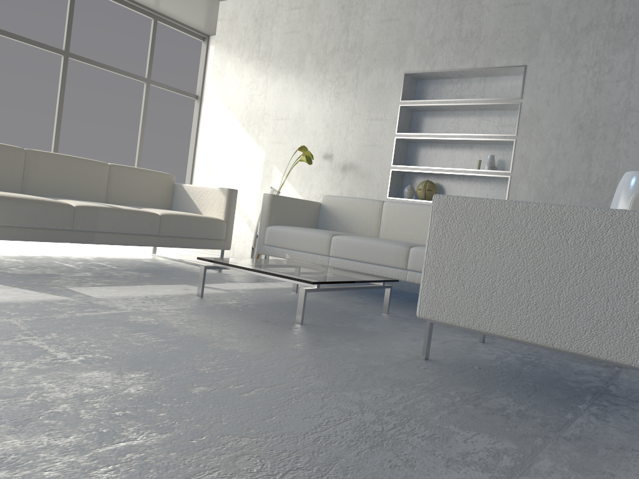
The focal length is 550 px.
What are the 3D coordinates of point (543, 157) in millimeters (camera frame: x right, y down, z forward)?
(1479, -543, 3659)

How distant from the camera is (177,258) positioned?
4414 millimetres

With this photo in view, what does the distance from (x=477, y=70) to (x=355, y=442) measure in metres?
3.46

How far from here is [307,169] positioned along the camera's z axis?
189 inches

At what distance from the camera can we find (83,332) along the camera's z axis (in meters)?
1.77

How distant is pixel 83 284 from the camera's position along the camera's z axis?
2658 mm

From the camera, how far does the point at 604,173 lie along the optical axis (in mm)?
3442

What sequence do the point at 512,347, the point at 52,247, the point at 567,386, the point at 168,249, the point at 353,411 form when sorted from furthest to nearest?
the point at 168,249 → the point at 52,247 → the point at 512,347 → the point at 567,386 → the point at 353,411

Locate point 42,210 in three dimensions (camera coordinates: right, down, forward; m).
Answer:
(-1.43, -0.15, 2.84)

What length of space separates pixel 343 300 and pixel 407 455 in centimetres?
214

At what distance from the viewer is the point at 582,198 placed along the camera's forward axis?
351cm

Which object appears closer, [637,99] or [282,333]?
[282,333]

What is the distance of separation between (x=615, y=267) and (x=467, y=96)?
2890 mm

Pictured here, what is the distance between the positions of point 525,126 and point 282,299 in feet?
6.77

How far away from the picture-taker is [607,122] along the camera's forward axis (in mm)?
3445

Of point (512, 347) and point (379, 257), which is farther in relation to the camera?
point (379, 257)

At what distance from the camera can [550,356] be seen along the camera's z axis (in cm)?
237

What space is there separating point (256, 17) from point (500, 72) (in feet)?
8.07

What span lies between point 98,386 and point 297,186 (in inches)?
145

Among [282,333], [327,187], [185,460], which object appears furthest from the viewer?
[327,187]

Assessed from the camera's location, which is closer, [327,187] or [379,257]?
[379,257]

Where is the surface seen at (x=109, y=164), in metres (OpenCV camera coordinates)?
(-1.44, -0.51, 3.81)

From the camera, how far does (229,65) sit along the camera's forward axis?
17.8ft
